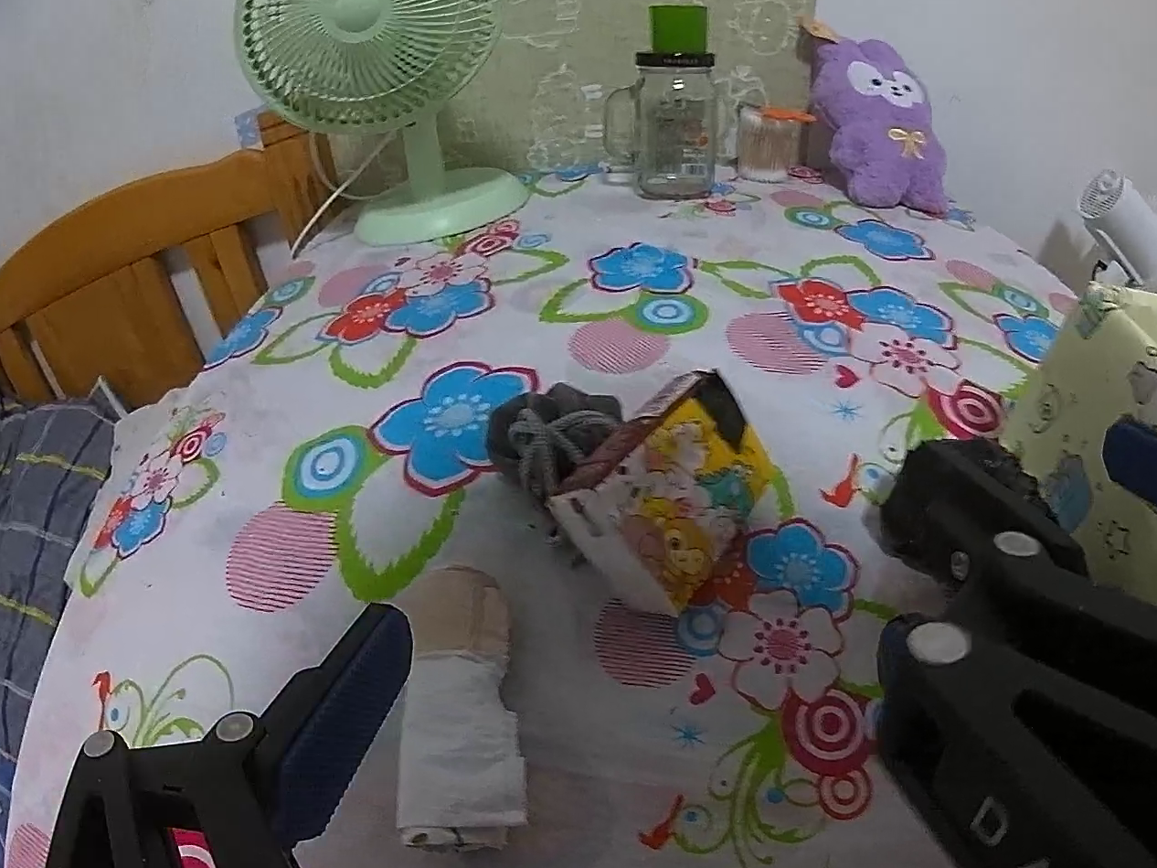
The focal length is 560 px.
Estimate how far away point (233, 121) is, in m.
0.45
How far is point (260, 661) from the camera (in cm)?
16.3
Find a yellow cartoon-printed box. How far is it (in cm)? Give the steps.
Pixel: (666, 505)
Endpoints: (615, 432), (731, 552)
Apparent span = sqrt((731 - 615)^2 + (552 - 432)^2) = 167 px
Actual span: about 5.6 cm
Depth = focal length * actual span / apparent span = 560 * 5.6 / 167 = 18.8 cm
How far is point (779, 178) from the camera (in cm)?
54.6
